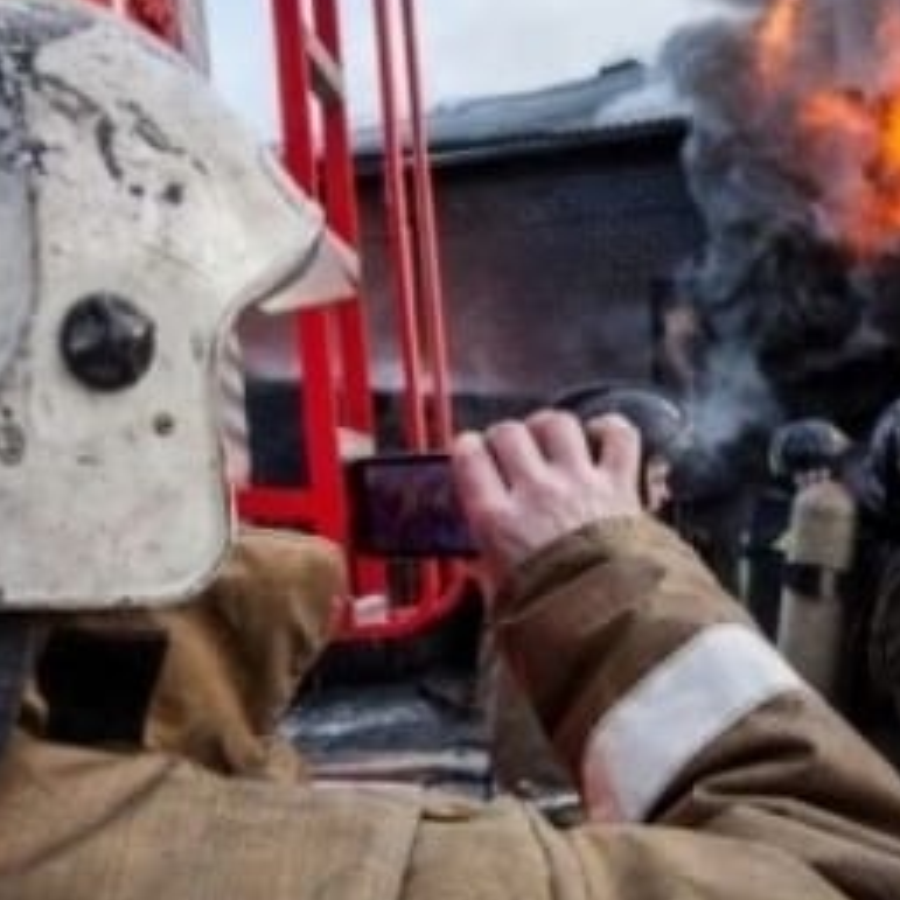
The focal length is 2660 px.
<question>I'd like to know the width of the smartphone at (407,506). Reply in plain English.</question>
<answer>A gripper closing on the smartphone at (407,506) needs an opening of about 7.1 cm.</answer>
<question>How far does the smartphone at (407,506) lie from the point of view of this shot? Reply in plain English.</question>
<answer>The distance between the lens and the smartphone at (407,506) is 127.1 cm.</answer>
